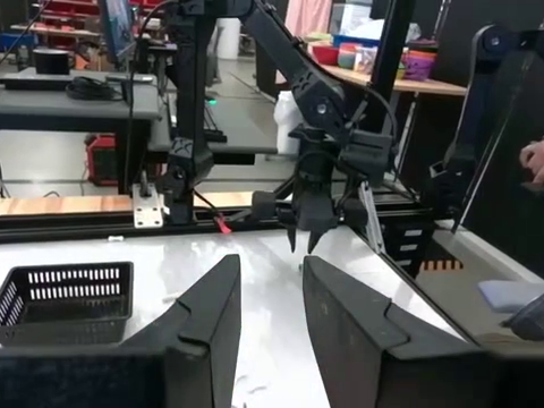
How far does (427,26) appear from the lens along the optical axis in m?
2.701

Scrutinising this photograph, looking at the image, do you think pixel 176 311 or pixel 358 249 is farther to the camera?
pixel 358 249

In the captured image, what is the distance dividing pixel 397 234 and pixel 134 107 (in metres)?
0.712

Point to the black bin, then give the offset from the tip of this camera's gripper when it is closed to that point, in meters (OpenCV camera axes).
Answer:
[60, 303], offset (-0.287, 0.115, 0.361)

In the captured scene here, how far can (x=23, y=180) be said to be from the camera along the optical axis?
8.182ft

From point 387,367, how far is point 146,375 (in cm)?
4.1

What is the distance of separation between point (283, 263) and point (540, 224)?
222.6cm

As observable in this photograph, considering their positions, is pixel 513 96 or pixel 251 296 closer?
pixel 251 296

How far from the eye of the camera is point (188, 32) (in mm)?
529

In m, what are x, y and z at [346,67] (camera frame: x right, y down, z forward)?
(0.491, -0.917, 2.520)

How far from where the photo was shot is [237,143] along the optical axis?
1.016 m

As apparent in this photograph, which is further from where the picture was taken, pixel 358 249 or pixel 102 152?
pixel 102 152

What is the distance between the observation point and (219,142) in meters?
1.000

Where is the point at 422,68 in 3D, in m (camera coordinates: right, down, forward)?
(0.907, -0.825, 2.319)

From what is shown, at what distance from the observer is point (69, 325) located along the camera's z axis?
388 millimetres

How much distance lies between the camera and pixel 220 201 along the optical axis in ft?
2.621

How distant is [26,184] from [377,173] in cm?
269.1

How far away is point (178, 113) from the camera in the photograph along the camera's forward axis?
0.592m
